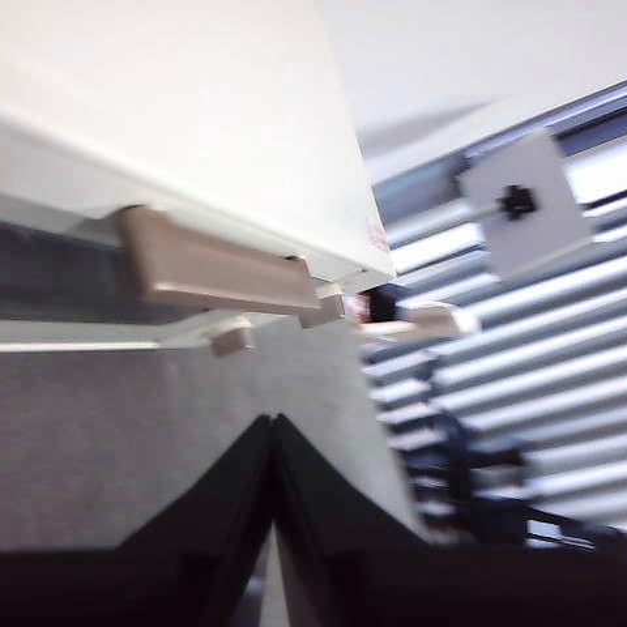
Need to know: does aligning with the oven at (106,105) require a leftward move of the jaws? Yes or no?
Answer:
Yes.
In the end effector frame, what up/down move lines me up with the oven at (106,105)? [centimetres] Round it. Tell me briefly.
Answer:
7 cm up in the tool frame.
How far does the oven at (106,105) lie from the point of view of this shot? [centimetres] Round it. Tell me briefly.
Answer:
Somewhere near 15 cm.
